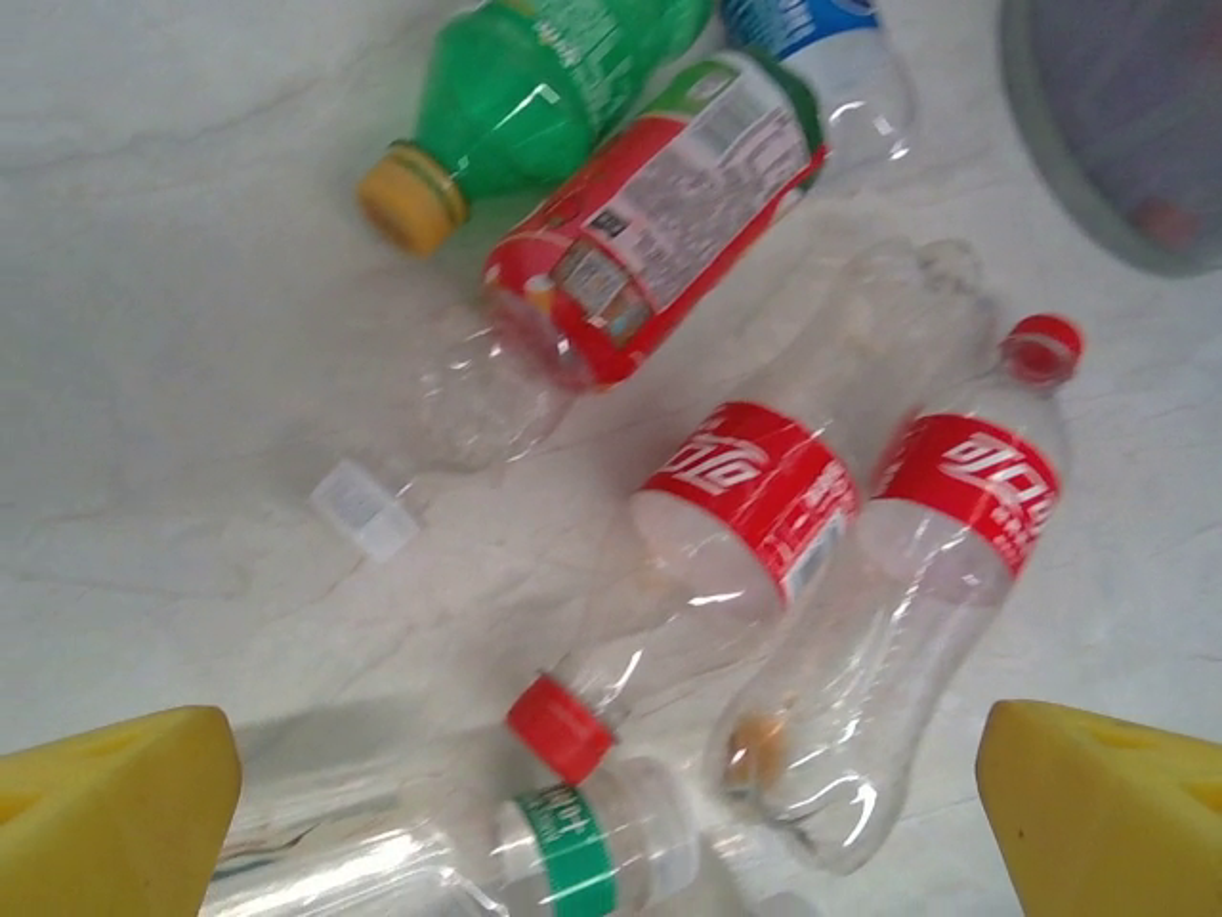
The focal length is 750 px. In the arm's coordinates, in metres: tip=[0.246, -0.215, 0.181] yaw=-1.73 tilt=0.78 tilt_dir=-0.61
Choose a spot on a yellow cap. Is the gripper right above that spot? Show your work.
Yellow cap: pixel (409, 195)
Where the gripper would land: (399, 679)
Gap right in the image ≈ -0.012 m
Gap up in the image ≈ 0.142 m
Image right, in the arm's axes = (cos(yaw), sin(yaw)) = (cos(-1.73), sin(-1.73)) = (-0.159, -0.987)
Image up, in the arm's axes = (-sin(yaw), cos(yaw)) = (0.987, -0.159)
Move = gap right · image right + gap up · image up = -0.012 · (-0.159, -0.987) + 0.142 · (0.987, -0.159) = (0.142, -0.011) m
Goal = tip + move = (0.246, -0.215) + (0.142, -0.011) = (0.388, -0.226) m
Distance to move = √(0.142² + (-0.011)²) = 0.142 m
Lined up (within 0.02 m)? 0.142 ≥ 0.02, so no
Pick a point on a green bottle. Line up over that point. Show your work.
Green bottle: pixel (531, 77)
Where the gripper would land: (399, 679)
Gap right in the image ≈ 0.019 m
Gap up in the image ≈ 0.178 m
Image right, in the arm's axes = (cos(yaw), sin(yaw)) = (cos(-1.73), sin(-1.73)) = (-0.159, -0.987)
Image up, in the arm's axes = (-sin(yaw), cos(yaw)) = (0.987, -0.159)
Move = gap right · image right + gap up · image up = 0.019 · (-0.159, -0.987) + 0.178 · (0.987, -0.159) = (0.173, -0.047) m
Goal = tip + move = (0.246, -0.215) + (0.173, -0.047) = (0.419, -0.262) m
Distance to move = √(0.173² + (-0.047)²) = 0.179 m
Lined up before the move (within 0.02 m)? 0.179 ≥ 0.02, so no
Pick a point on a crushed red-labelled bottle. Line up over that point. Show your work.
Crushed red-labelled bottle: pixel (812, 746)
Where the gripper would land: (399, 679)
Gap right in the image ≈ 0.121 m
Gap up in the image ≈ -0.021 m
Image right, in the arm's axes = (cos(yaw), sin(yaw)) = (cos(-1.73), sin(-1.73)) = (-0.159, -0.987)
Image up, in the arm's axes = (-sin(yaw), cos(yaw)) = (0.987, -0.159)
Move = gap right · image right + gap up · image up = 0.121 · (-0.159, -0.987) + (-0.021) · (0.987, -0.159) = (-0.040, -0.116) m
Goal = tip + move = (0.246, -0.215) + (-0.040, -0.116) = (0.206, -0.331) m
Distance to move = √((-0.040)² + (-0.116)²) = 0.123 m
Lined up before the move (within 0.02 m)? 0.123 ≥ 0.02, so no
